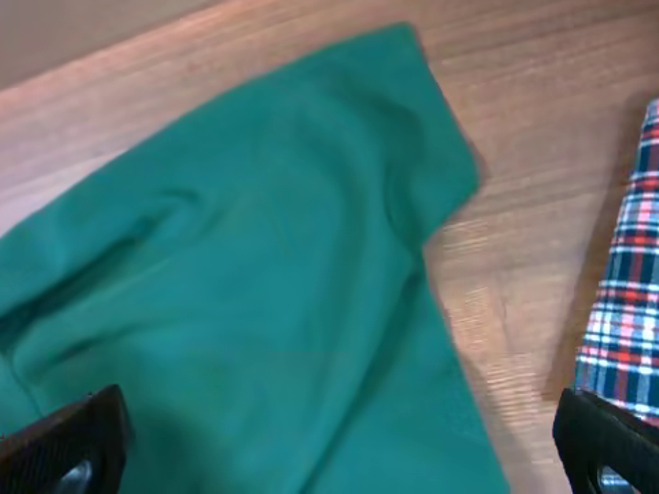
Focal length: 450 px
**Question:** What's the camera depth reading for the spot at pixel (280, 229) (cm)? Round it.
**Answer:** About 34 cm

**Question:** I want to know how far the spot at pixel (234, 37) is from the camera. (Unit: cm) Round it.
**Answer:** About 37 cm

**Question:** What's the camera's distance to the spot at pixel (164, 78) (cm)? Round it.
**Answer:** About 39 cm

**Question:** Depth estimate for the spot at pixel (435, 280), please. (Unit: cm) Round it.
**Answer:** About 32 cm

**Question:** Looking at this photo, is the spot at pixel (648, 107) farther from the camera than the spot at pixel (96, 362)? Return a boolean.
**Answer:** False

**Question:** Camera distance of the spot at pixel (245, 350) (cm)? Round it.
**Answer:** About 34 cm

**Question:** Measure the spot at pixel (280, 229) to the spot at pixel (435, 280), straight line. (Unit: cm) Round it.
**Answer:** About 12 cm

